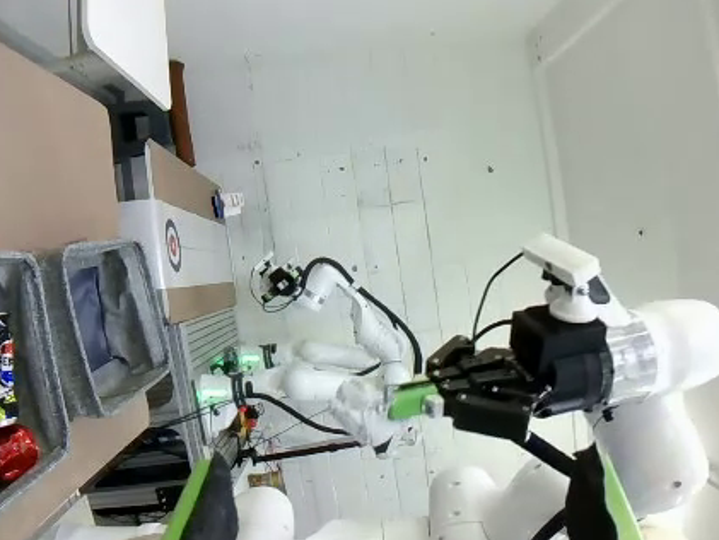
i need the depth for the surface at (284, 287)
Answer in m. 1.949 metres
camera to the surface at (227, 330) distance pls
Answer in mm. 2740 millimetres
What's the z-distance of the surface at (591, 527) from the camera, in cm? 11.2 centimetres
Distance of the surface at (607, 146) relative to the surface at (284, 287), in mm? 1809 millimetres
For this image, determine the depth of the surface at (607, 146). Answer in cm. 281.8 centimetres
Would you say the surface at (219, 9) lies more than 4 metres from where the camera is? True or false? false
